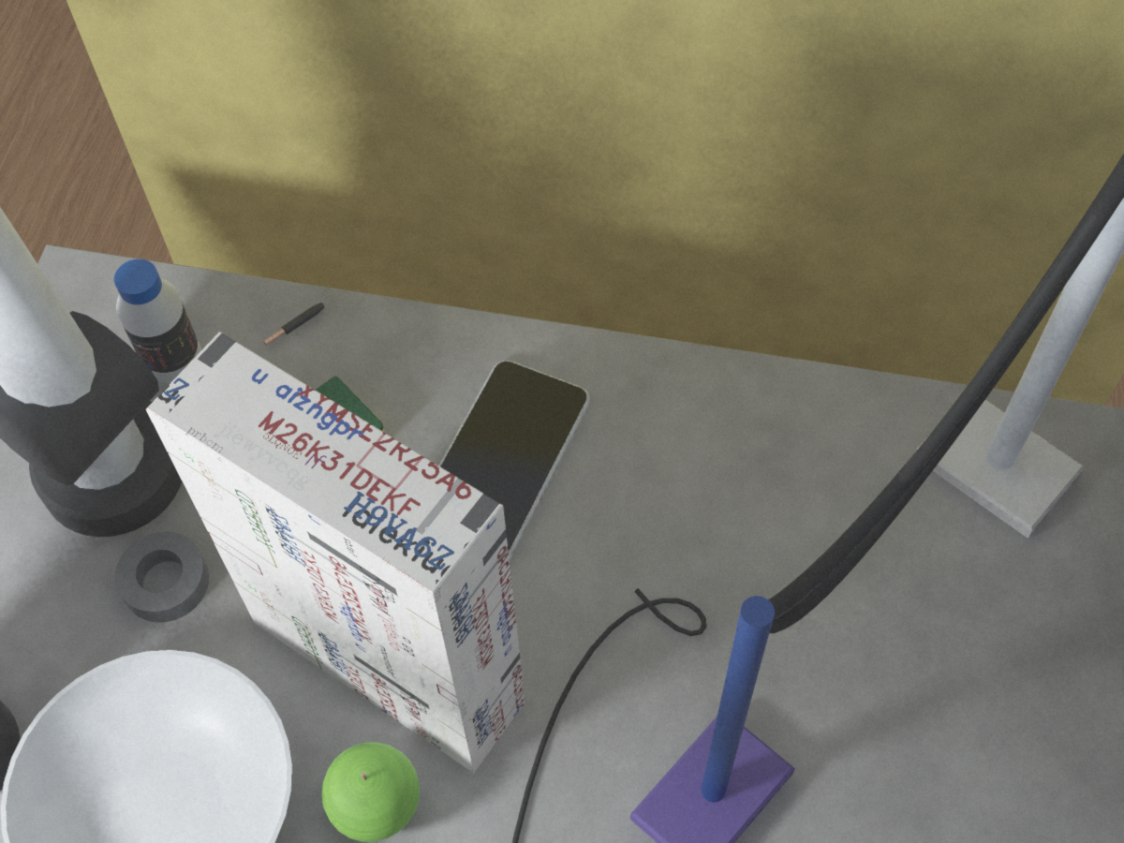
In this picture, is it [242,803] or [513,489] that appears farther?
[513,489]

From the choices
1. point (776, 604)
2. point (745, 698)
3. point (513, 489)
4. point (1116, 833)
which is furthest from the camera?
point (513, 489)

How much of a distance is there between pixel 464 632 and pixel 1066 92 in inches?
23.49

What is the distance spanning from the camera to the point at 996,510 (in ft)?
3.413

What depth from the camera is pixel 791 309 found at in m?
1.341

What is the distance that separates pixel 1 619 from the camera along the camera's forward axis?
1020 millimetres

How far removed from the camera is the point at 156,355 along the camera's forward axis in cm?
108.0

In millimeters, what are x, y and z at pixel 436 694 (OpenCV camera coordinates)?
(-73, 157, 860)

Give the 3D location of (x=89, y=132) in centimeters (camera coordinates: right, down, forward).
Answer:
(-76.9, -47.0, 242.7)

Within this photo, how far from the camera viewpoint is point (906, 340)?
1.348 meters

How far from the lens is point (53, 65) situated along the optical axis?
2.502m

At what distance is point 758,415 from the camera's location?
1.091m

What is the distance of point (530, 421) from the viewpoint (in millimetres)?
1082

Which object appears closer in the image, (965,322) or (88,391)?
(88,391)

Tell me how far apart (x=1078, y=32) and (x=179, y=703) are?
0.746 meters

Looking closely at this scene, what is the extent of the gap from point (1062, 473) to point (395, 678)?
49.1cm

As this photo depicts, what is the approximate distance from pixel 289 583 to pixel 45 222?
165.8cm
